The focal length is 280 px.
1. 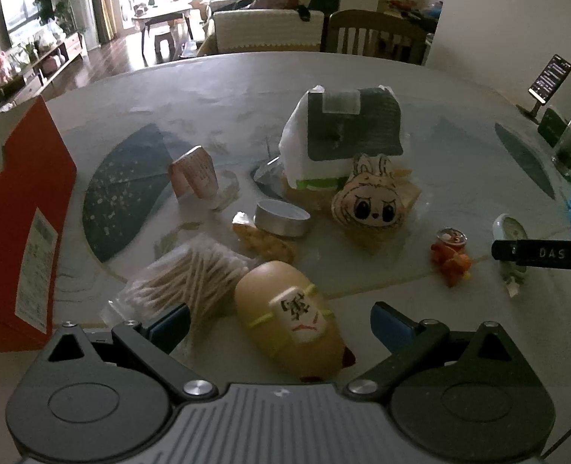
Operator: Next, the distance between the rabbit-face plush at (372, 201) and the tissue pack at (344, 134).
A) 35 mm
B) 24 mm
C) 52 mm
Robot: C
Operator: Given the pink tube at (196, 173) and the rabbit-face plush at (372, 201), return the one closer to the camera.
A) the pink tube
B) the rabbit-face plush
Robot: B
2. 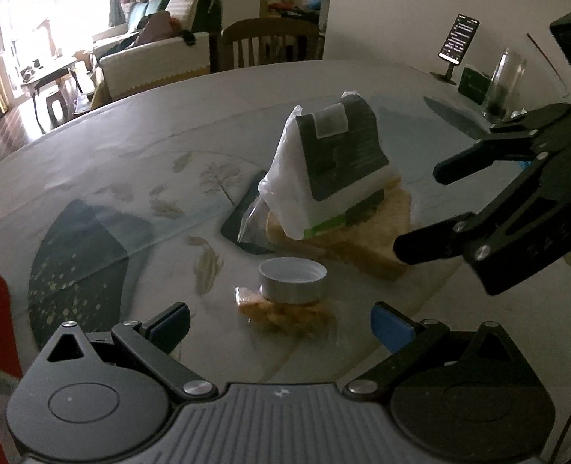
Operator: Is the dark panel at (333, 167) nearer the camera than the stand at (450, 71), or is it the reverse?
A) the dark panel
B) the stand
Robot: A
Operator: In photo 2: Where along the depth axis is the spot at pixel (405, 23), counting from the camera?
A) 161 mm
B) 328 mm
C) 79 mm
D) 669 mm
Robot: D
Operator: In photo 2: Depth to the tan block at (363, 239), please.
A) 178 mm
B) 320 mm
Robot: A
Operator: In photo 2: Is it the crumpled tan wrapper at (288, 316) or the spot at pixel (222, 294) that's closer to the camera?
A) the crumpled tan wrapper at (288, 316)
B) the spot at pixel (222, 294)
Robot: A
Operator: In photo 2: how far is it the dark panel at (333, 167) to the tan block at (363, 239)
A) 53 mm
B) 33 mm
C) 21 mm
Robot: A
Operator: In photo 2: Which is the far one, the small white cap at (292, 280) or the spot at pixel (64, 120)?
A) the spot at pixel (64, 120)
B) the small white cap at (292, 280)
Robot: A
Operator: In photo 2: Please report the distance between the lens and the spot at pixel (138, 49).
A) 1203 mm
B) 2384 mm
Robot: A
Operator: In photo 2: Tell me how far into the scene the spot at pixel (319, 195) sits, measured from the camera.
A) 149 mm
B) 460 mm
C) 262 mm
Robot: A
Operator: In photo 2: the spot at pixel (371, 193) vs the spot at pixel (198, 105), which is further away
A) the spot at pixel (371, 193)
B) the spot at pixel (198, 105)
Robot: B
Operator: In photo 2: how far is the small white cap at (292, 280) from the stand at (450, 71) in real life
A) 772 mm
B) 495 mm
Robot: A
